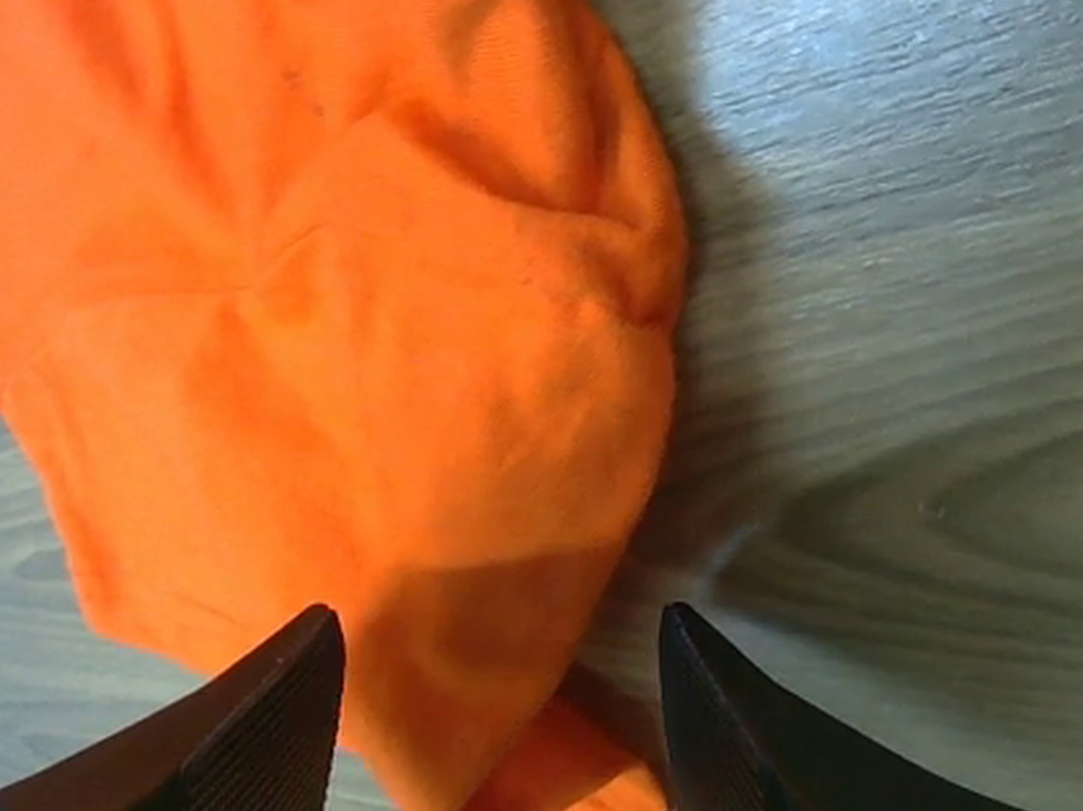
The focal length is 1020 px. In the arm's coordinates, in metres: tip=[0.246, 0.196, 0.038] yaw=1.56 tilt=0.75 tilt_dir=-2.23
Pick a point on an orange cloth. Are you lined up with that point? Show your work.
Orange cloth: pixel (257, 179)
Spot straight below the gripper: (495, 627)
Gap right in the picture ≈ -0.060 m
Gap up in the picture ≈ 0.056 m
Picture right, in the arm's axes = (cos(yaw), sin(yaw)) = (cos(1.56), sin(1.56)) = (0.011, 1.000)
Picture up, in the arm's axes = (-sin(yaw), cos(yaw)) = (-1.000, 0.011)
Move = gap right · picture right + gap up · picture up = -0.060 · (0.011, 1.000) + 0.056 · (-1.000, 0.011) = (-0.057, -0.059) m
New position = tip + move = (0.246, 0.196) + (-0.057, -0.059) = (0.189, 0.137) m
Distance to move = √((-0.057)² + (-0.059)²) = 0.082 m
Lined up (within 0.02 m)? 0.082 ≥ 0.02, so no
